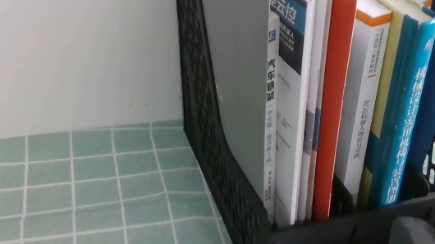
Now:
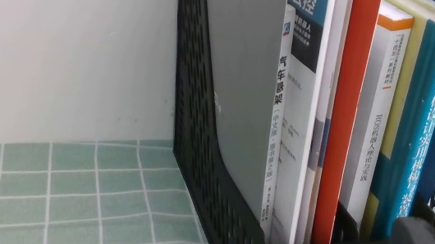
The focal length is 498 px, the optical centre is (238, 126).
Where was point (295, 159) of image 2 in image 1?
[290, 148]
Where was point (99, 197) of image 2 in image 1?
[119, 180]
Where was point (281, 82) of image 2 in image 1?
[271, 81]
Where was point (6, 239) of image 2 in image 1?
[40, 226]
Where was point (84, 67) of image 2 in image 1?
[94, 60]
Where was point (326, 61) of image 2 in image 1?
[310, 63]
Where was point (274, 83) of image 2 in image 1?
[265, 84]
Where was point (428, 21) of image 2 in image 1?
[405, 17]
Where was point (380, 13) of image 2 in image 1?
[359, 12]
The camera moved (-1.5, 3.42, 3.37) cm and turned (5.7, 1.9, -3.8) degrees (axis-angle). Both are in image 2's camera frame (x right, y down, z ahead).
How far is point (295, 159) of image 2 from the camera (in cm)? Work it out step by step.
Same point in image 1: (290, 148)
Lens distortion: small
Without the rotation = (290, 148) rotated by (-5.7, -1.9, 3.8) degrees = (271, 201)
Parallax in y = 201 - 159 = 42 px
Pixels from centre = 201 - 126 = 75 px
Depth = (focal length × move down - pixels from centre × move ahead) / parallax = (498 × 3.42 - 75 × 3.37) / 42 = (1703.16 - 252.75) / 42 = 1450.41 / 42 = 34.5 cm
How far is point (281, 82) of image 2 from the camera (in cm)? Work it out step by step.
Same point in image 1: (271, 81)
Lens distortion: small
Without the rotation = (271, 81) rotated by (-5.7, -1.9, 3.8) degrees = (256, 132)
Parallax in y = 132 - 82 = 50 px
Pixels from centre = 132 - 126 = 6 px
Depth = (focal length × move down - pixels from centre × move ahead) / parallax = (498 × 3.42 - 6 × 3.37) / 50 = (1703.16 - 20.22) / 50 = 1682.94 / 50 = 33.7 cm
